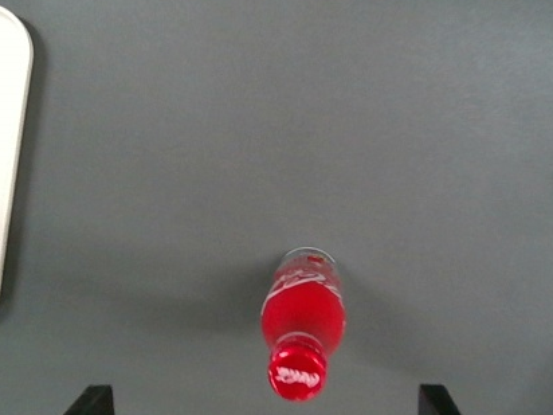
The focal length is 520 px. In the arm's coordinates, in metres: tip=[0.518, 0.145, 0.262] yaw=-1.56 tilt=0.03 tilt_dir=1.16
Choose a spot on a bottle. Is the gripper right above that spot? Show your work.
Bottle: at (301, 324)
Where the gripper would land: (291, 242)
Offset right in the picture ~ 0.010 m
Offset up in the picture ~ -0.020 m
Picture right, in the arm's axes = (cos(yaw), sin(yaw)) = (cos(-1.56), sin(-1.56)) = (0.011, -1.000)
Picture up, in the arm's axes = (-sin(yaw), cos(yaw)) = (1.000, 0.011)
Move = offset right * picture right + offset up * picture up = 0.010 * (0.011, -1.000) + (-0.020) * (1.000, 0.011) = (-0.020, -0.010) m
Target = tip + move = (0.518, 0.145) + (-0.020, -0.010) = (0.498, 0.135) m
Distance to move = sqrt((-0.020)**2 + (-0.010)**2) = 0.022 m
Lined up (within 0.02 m)? 0.022 >= 0.02, so no
